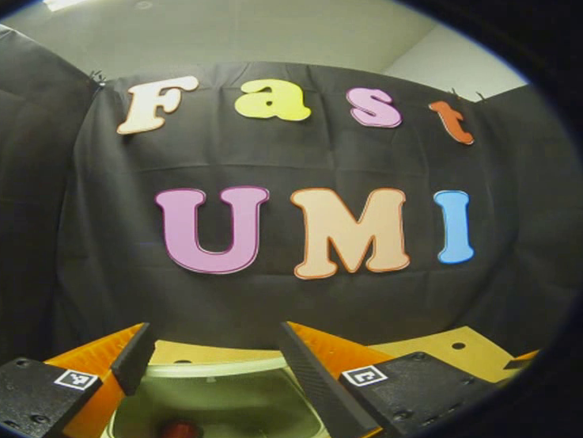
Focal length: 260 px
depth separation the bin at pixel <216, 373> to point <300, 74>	70 centimetres.
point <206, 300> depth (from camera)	65 centimetres.
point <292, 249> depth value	65 centimetres.
